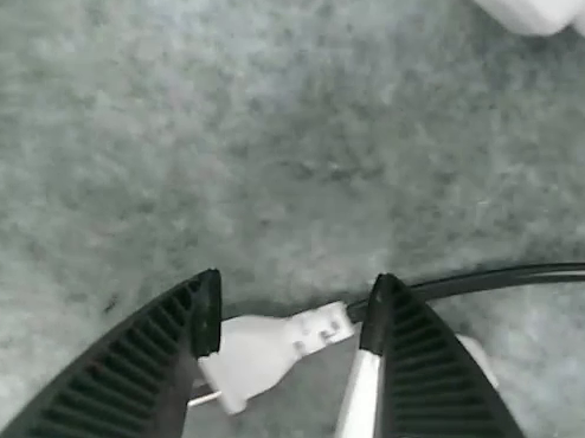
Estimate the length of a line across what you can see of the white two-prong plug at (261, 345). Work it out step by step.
Actual size: about 3.7 cm
Endpoints: (209, 381), (323, 305)
Size in pixels = sqrt((323 - 209)^2 + (381 - 305)^2) = 137 px
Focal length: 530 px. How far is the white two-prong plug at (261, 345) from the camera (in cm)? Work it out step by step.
Distance from the camera = focal length * actual size / size in pixels = 530 * 3.7 / 137 = 14.3 cm
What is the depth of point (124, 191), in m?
0.14
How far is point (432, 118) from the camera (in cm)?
12.2
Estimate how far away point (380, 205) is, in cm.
13.0
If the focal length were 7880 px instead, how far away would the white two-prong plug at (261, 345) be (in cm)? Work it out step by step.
Distance from the camera = focal length * actual size / size in pixels = 7880 * 3.7 / 137 = 212.8 cm
